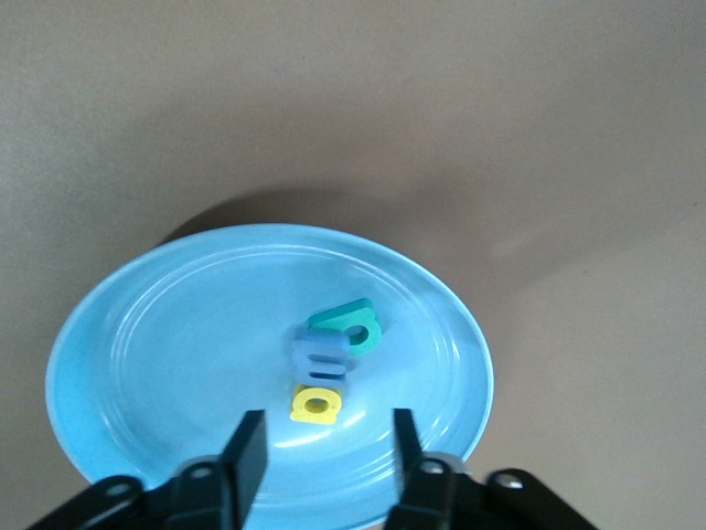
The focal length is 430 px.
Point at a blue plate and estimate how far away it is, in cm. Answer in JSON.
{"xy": [166, 342], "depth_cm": 19.2}
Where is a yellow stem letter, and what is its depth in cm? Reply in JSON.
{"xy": [314, 402], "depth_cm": 21.8}
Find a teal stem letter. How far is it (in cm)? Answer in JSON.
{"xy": [351, 327], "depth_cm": 19.8}
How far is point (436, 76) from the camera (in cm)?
15.4
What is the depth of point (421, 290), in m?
0.18
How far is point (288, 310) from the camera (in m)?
0.19
